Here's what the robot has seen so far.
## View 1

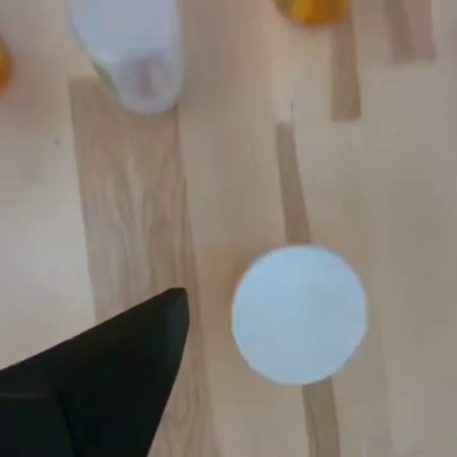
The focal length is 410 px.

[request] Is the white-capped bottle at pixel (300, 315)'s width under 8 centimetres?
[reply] Yes.
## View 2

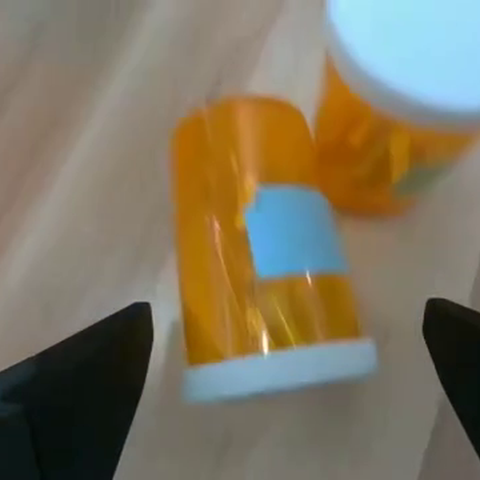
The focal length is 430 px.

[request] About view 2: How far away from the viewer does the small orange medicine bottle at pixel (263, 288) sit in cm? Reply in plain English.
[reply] Close to 9 centimetres.
